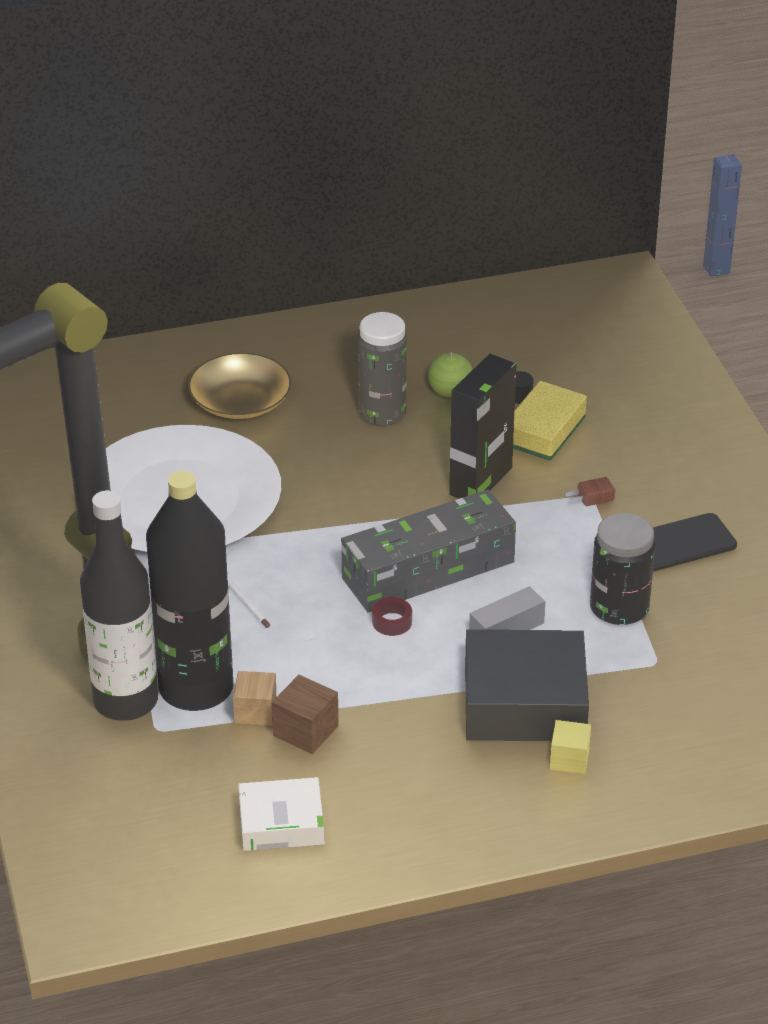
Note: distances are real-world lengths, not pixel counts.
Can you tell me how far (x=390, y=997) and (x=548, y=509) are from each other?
91.7 cm

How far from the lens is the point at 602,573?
288.3cm

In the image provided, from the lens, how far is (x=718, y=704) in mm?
2825

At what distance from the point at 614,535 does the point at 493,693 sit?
0.26 metres

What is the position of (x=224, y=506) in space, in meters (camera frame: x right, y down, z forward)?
(-0.203, -0.007, 3.093)

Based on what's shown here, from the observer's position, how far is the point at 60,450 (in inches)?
125.48

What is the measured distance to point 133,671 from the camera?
9.055 ft

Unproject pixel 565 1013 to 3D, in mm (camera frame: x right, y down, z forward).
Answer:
(268, 742, 3595)

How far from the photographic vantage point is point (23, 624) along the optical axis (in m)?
2.93

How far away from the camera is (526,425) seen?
124.73 inches

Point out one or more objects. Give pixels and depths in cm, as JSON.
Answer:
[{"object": "block", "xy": [305, 714], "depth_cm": 273.6}, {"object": "bottle", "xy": [190, 599], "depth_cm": 270.5}]

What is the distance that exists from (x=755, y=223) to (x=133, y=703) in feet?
9.11

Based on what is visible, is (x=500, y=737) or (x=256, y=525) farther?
(x=256, y=525)

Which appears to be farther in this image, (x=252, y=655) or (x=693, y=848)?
(x=252, y=655)

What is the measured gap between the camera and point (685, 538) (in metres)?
3.04

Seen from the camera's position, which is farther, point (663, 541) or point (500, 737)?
point (663, 541)

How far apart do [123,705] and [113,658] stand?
75 mm

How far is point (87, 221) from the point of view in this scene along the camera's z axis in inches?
127.87
